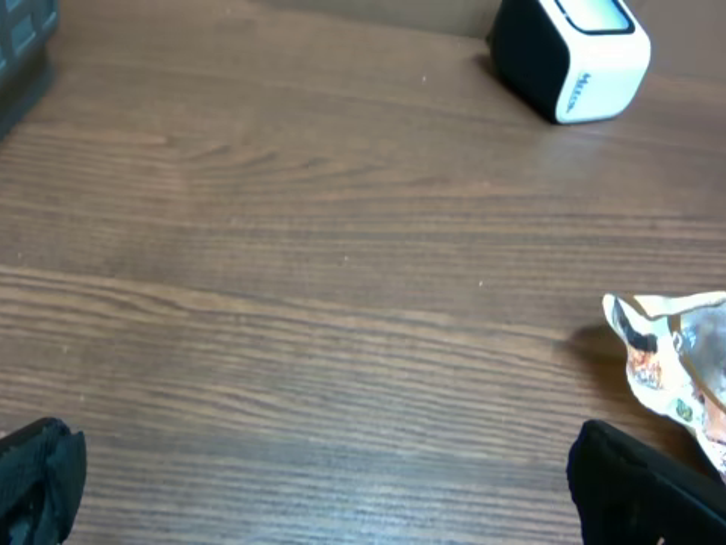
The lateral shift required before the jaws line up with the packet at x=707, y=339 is 7.2 in right.
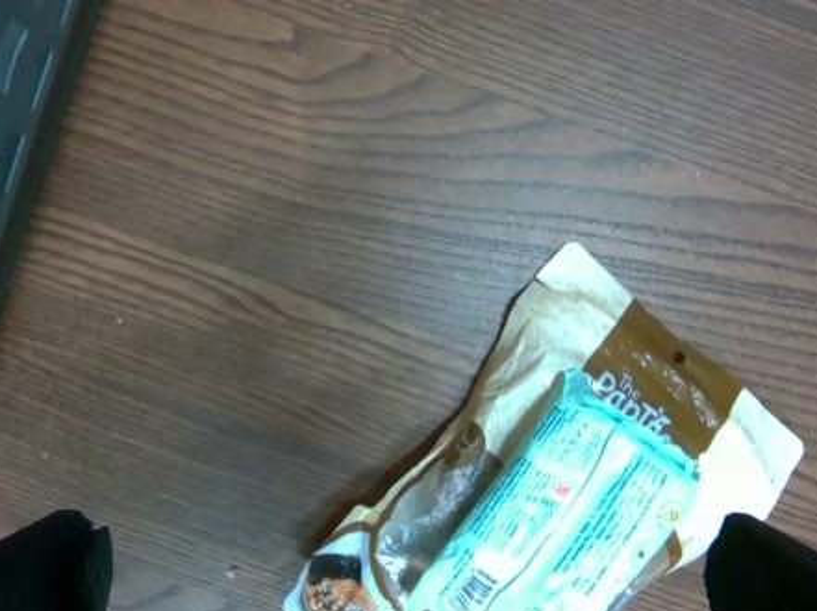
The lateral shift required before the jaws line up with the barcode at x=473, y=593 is 1.5 in right.
